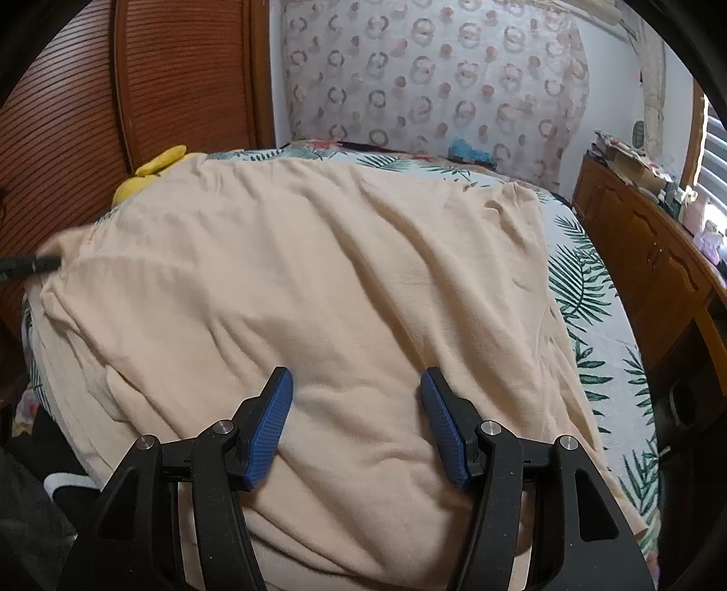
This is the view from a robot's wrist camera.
Depth-wise, of the leaf-print cover @ (586,291) and the patterned pillow @ (427,77), the nearer is the leaf-print cover.
Of the pair the beige shirt @ (318,273) and the point at (298,132), the one farther out is the point at (298,132).
The point at (496,243) is at a depth of 17.5cm.
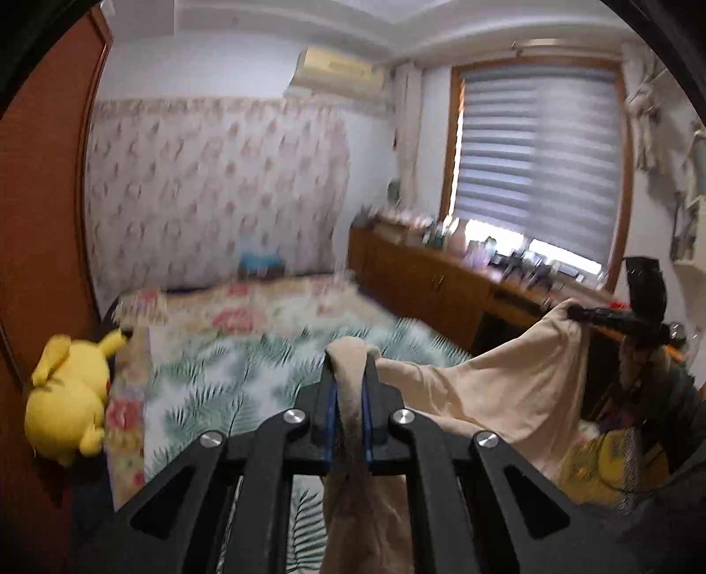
Depth-wise, of the cluttered wooden sideboard @ (433,282) and the palm-leaf bed cover @ (220,379), the nearer is the palm-leaf bed cover.
The point at (546,247) is at a depth of 146.7cm.
